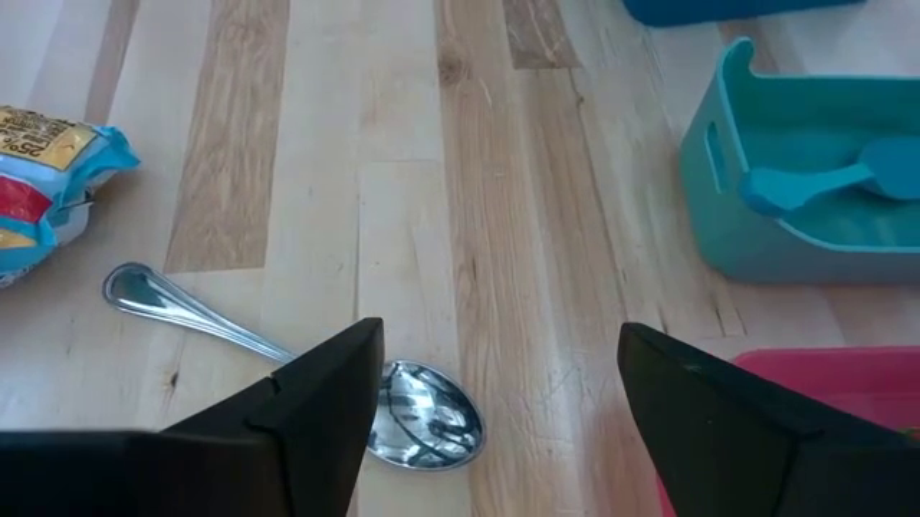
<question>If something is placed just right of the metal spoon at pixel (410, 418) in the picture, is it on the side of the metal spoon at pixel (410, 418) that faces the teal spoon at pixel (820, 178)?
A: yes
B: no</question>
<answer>A</answer>
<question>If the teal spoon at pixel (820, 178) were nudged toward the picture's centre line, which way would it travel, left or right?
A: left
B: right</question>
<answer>A</answer>
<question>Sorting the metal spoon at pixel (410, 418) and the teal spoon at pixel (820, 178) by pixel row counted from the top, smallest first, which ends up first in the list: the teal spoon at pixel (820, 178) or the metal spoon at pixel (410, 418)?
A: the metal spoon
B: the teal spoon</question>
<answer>B</answer>
